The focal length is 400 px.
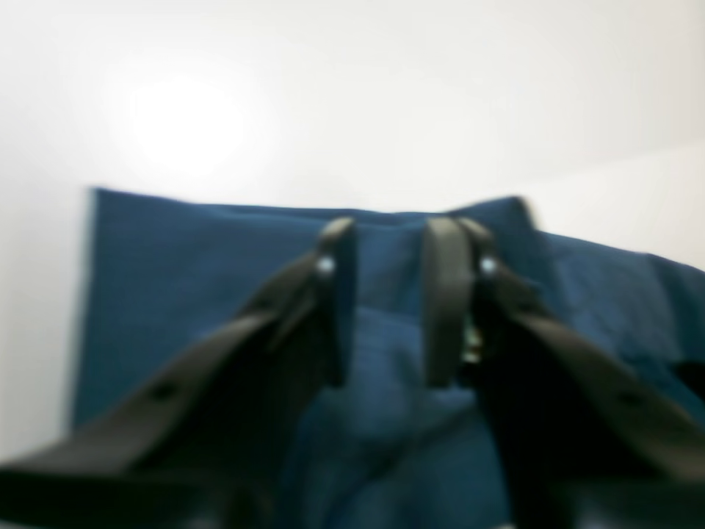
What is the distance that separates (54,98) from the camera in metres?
0.196

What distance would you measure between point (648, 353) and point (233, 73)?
12.95 inches

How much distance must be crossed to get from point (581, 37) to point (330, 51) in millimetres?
228

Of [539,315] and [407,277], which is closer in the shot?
[539,315]

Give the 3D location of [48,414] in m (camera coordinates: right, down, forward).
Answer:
(-0.123, 0.061, 0.174)

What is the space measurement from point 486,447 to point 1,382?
0.705 ft

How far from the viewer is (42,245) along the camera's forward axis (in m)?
0.185

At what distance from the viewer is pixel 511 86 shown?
0.283m

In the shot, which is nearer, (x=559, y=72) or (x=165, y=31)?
(x=165, y=31)

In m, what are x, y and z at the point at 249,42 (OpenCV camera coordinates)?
(-0.056, -0.123, 0.228)

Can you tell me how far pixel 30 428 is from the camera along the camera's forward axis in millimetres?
172

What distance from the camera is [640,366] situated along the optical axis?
26.2cm

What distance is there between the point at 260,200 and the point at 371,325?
0.087 metres

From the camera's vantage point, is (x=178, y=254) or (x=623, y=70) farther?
(x=623, y=70)

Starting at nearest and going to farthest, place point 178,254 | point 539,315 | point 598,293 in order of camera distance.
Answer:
point 539,315 → point 178,254 → point 598,293

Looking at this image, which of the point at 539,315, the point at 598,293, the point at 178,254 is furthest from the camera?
the point at 598,293

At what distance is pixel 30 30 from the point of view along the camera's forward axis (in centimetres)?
19.7

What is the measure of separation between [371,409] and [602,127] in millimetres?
292

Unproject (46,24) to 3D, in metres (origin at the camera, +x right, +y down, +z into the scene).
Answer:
(-0.141, -0.111, 0.200)

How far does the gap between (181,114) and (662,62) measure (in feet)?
1.384

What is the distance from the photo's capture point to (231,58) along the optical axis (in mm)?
224

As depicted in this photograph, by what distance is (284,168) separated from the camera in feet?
0.738

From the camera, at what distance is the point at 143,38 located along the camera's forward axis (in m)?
0.212
